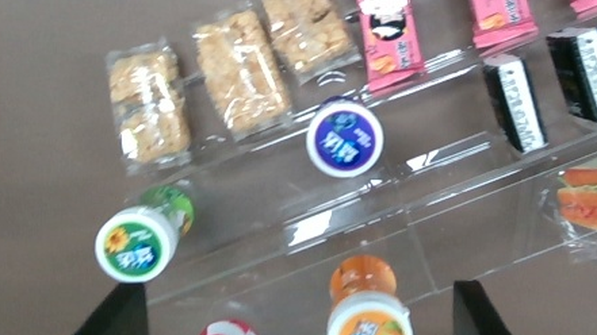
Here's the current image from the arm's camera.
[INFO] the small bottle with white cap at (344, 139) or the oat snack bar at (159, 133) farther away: oat snack bar
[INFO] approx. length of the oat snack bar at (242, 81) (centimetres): 11.3
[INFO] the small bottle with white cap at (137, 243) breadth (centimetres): 4.9
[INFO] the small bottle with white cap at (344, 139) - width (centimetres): 5.6
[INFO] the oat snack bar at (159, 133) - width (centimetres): 6.4
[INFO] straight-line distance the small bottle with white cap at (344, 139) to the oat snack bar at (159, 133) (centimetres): 20.9
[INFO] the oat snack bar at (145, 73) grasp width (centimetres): 6.5
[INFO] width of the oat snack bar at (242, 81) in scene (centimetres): 7.3
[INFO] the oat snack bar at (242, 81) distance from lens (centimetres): 49.5
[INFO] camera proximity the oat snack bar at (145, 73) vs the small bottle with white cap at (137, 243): small bottle with white cap
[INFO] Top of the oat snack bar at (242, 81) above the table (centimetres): 5.6
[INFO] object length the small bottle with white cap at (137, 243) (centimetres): 9.4
